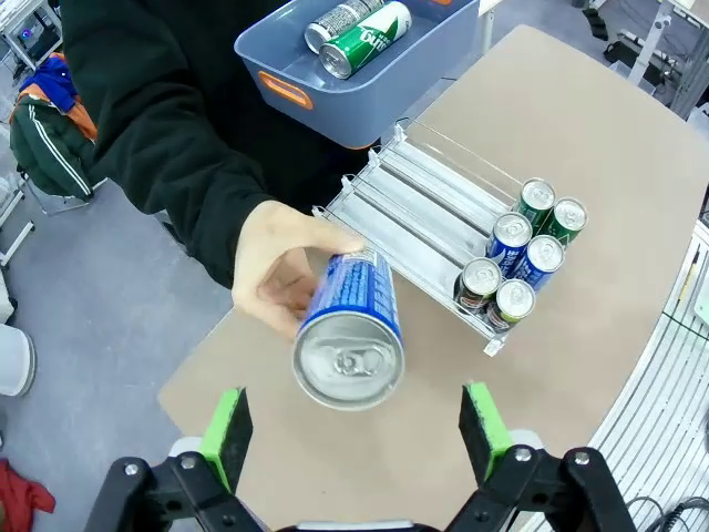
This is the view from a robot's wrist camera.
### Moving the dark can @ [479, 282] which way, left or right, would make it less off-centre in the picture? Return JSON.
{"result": "left"}

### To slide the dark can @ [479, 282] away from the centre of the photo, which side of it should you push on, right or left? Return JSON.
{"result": "left"}

